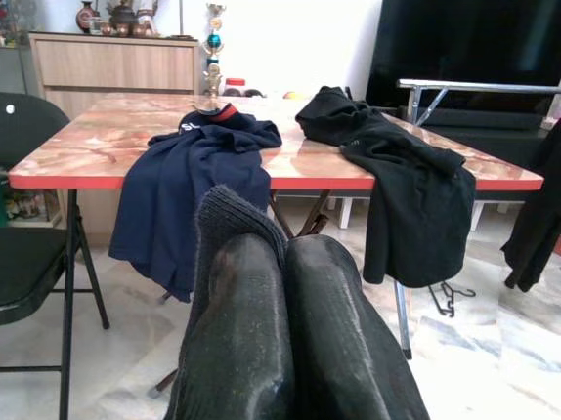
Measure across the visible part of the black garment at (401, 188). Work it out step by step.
Real size ~ 36.5 cm
Edge pixels: (366, 104), (441, 281)
Apparent size = sqrt((441 - 366)**2 + (281 - 104)**2) = 192 px
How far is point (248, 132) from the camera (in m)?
0.709
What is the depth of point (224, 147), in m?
0.657
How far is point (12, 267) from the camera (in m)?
0.870
